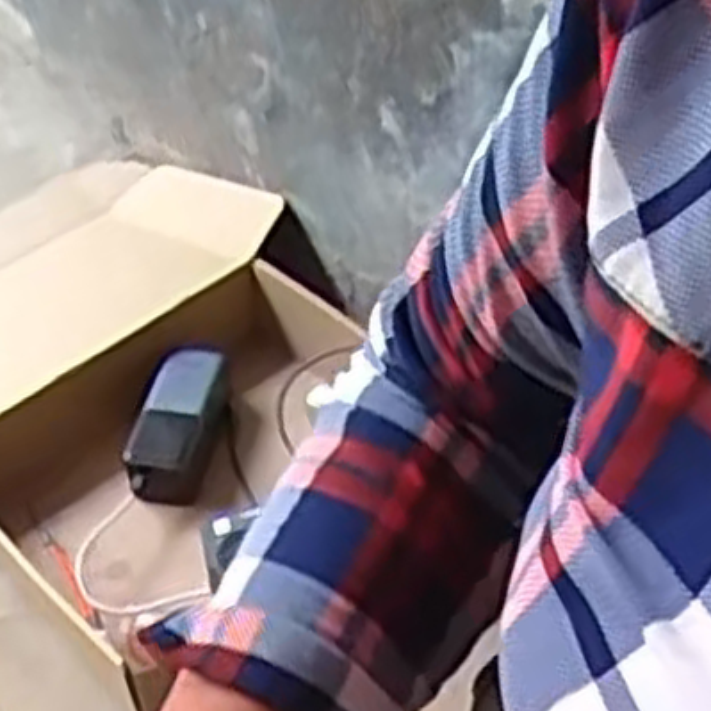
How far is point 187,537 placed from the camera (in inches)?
39.33

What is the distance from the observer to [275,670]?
375 mm

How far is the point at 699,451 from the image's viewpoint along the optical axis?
0.290 metres

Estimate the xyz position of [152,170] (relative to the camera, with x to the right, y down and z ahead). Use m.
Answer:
(-0.196, -0.179, 1.263)

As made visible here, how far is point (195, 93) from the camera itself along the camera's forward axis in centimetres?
113.2

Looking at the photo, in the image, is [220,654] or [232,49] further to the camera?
[232,49]

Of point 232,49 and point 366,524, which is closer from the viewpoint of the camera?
point 366,524

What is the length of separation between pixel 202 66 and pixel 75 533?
1.333ft

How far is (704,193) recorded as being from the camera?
27.7cm

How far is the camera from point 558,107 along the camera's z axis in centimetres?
33.4

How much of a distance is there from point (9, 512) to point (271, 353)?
10.04 inches

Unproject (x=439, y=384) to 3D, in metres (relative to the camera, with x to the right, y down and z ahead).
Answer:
(0.025, 0.009, 0.415)

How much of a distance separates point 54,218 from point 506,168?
37.39 inches

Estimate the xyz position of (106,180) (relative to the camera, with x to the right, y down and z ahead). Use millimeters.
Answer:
(-243, -170, 1269)

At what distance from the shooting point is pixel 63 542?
0.999 meters

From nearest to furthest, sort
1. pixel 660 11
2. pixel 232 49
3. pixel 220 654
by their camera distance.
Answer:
pixel 660 11, pixel 220 654, pixel 232 49

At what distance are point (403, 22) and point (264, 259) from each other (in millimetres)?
268

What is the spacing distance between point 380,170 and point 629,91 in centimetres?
70.0

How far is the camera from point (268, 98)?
1.061 m

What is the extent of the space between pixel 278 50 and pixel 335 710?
0.719m

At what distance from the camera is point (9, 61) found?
54.78 inches

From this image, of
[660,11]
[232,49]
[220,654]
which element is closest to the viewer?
[660,11]
